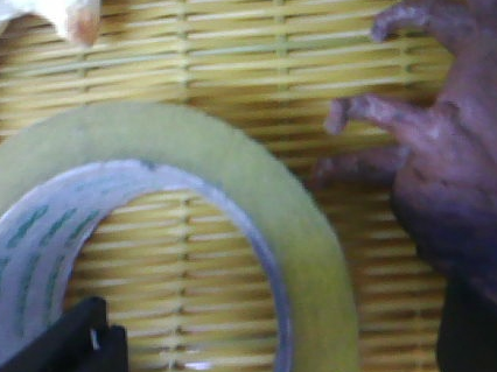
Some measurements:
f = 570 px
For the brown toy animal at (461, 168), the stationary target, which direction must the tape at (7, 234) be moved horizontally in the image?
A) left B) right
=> B
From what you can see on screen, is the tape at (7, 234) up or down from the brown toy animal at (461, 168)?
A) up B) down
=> B
